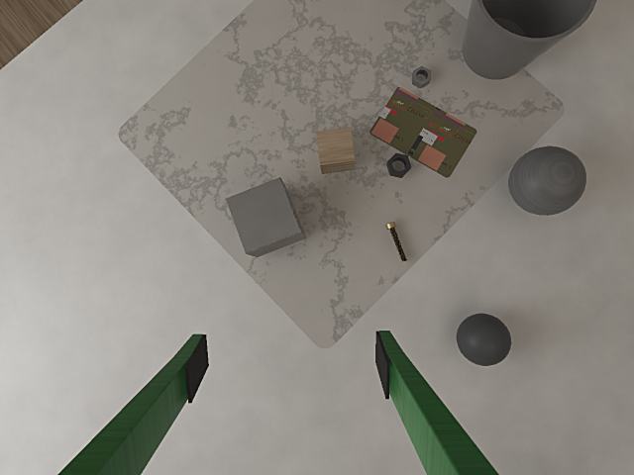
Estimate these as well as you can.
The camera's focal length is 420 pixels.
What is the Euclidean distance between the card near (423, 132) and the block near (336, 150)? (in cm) 9.1
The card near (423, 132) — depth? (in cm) 39.5
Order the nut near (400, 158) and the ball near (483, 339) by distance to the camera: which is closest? ball
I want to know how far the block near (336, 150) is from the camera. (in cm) 36.7
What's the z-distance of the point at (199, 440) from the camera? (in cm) 37.7
